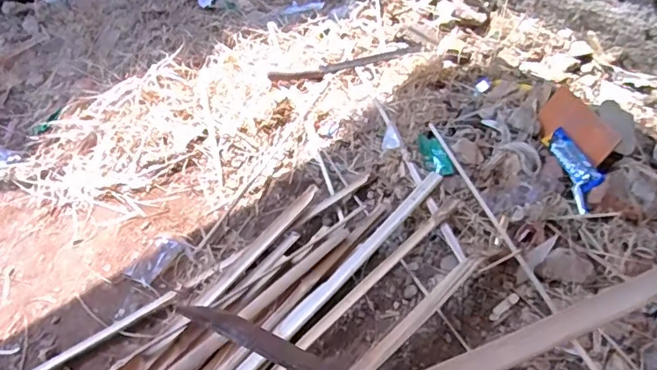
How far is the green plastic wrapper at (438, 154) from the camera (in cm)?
112.4
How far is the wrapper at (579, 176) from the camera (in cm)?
104.2
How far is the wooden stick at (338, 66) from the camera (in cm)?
136.0
